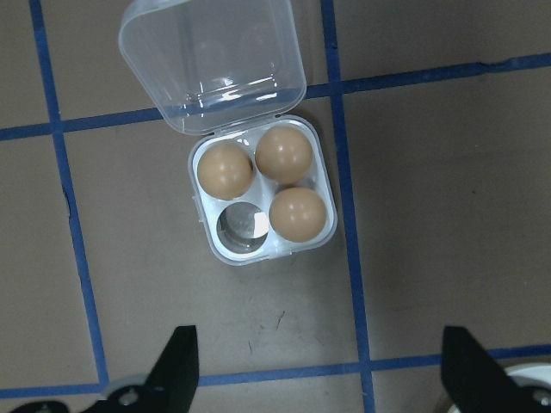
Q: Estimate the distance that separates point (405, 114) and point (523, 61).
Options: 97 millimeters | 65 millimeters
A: 97 millimeters
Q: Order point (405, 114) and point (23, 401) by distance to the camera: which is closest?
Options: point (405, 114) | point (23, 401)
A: point (405, 114)
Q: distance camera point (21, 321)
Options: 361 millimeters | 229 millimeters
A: 361 millimeters
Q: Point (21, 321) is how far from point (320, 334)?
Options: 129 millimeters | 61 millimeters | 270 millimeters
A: 270 millimeters
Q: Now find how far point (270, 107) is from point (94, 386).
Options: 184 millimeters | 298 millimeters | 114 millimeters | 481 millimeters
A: 298 millimeters
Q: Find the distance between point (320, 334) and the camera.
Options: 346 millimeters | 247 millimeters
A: 346 millimeters
